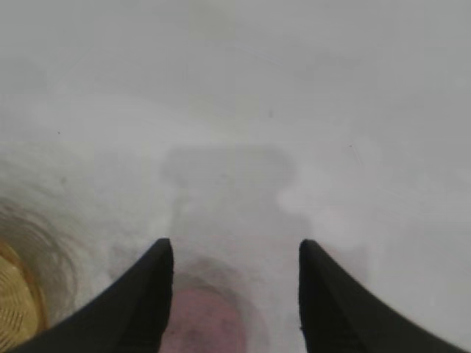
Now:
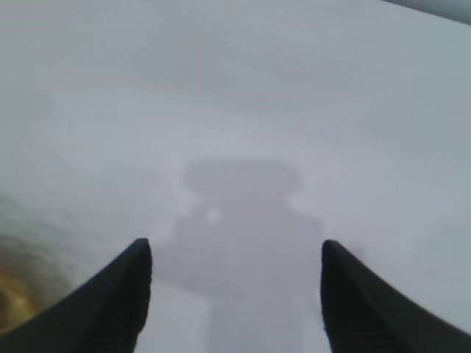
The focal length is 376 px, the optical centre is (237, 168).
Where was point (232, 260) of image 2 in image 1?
[212, 235]
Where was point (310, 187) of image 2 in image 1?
[303, 155]
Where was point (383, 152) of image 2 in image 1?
[386, 118]
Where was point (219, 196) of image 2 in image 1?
[200, 163]
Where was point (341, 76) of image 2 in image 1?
[342, 30]
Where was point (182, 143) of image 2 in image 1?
[158, 101]
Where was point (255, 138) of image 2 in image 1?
[243, 98]
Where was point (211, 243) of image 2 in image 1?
[189, 215]
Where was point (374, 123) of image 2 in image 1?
[378, 86]
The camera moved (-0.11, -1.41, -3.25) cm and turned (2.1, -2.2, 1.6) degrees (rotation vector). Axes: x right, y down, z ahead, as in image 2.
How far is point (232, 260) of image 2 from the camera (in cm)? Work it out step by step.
In image 1: (212, 235)
Lens distortion: small
Corrected for the turn = (212, 235) rotated by (-2.1, 2.2, -1.6) degrees = (228, 250)
Disparity in y = 250 - 260 = -10 px
Pixels from centre = 250 - 168 = 82 px
Depth = (focal length · move down - pixels from centre · move ahead) / disparity = (376 · (-1.41) - 82 · (-3.25)) / (-10) = (-530.16 - (-266.5)) / (-10) = -263.66 / (-10) = 26.4 cm
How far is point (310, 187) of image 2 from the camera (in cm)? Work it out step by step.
In image 1: (303, 155)
Lens distortion: small
Corrected for the turn = (303, 155) rotated by (-2.1, 2.2, -1.6) degrees = (318, 167)
Disparity in y = 167 - 187 = -20 px
Pixels from centre = 167 - 168 = -1 px
Depth = (focal length · move down - pixels from centre · move ahead) / disparity = (376 · (-1.41) - (-1) · (-3.25)) / (-20) = (-530.16 - 3.25) / (-20) = -533.41 / (-20) = 26.7 cm
